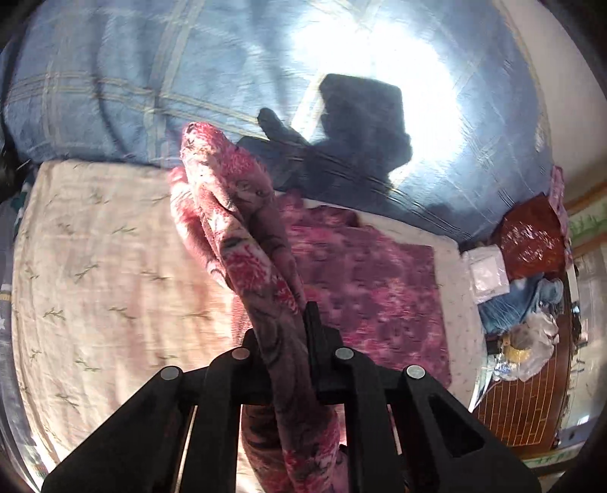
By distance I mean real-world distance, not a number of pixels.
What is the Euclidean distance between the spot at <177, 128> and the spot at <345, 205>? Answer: 9.3 in
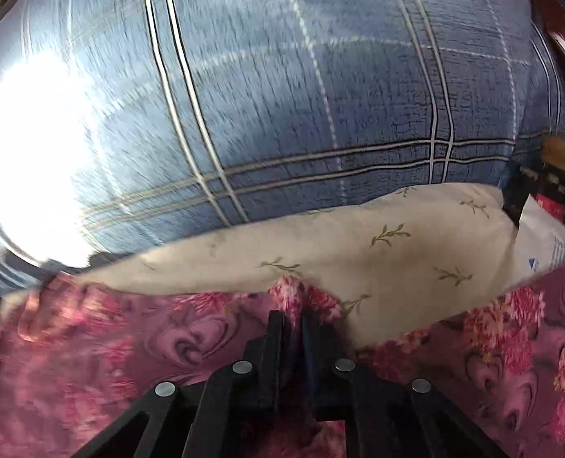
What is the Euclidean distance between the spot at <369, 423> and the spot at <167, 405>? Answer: 2.2 in
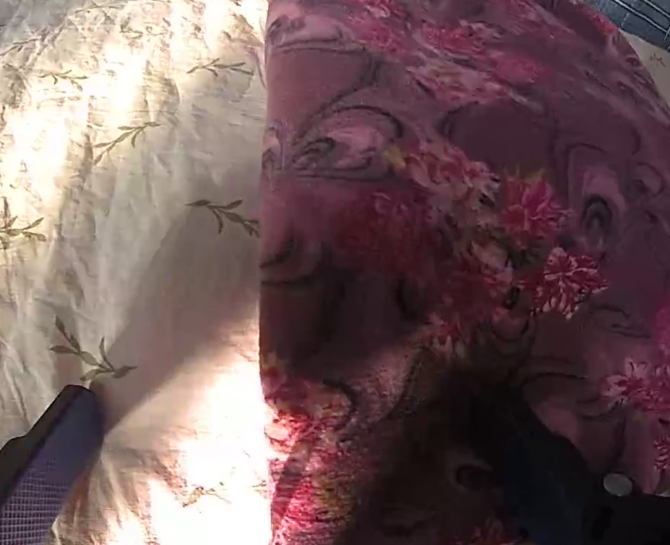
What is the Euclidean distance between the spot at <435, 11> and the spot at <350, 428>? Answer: 5.8 in
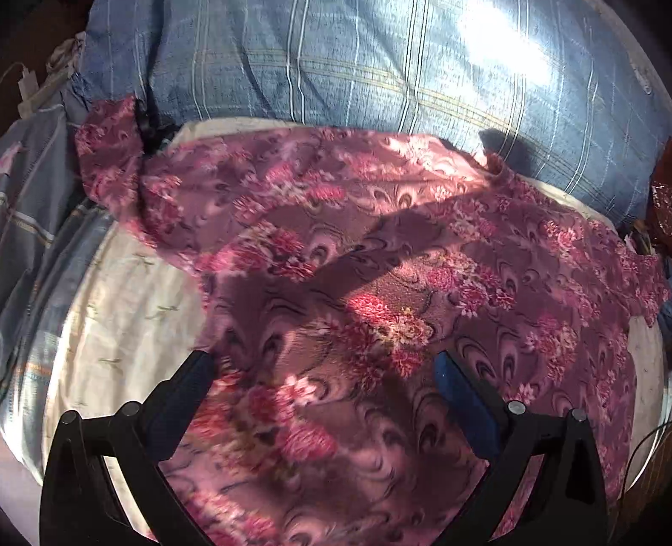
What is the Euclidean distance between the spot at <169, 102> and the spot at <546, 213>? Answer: 20.7 in
